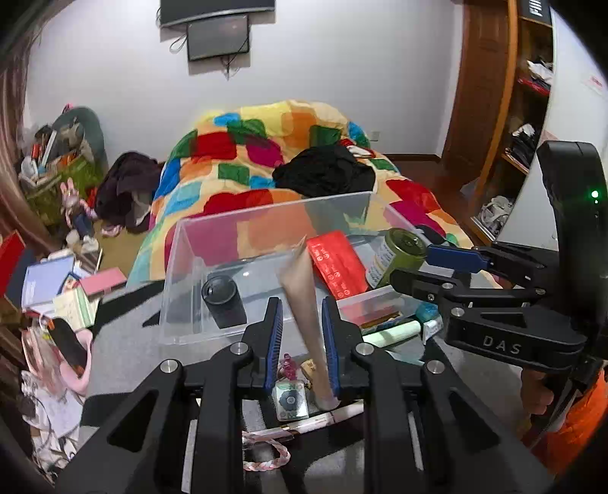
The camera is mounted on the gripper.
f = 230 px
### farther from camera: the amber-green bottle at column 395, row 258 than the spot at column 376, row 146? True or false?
False.

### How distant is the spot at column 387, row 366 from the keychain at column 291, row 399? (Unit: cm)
13.3 cm.

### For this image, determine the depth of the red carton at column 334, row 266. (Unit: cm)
26.9 cm.

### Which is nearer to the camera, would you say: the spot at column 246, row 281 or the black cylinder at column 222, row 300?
The black cylinder at column 222, row 300.

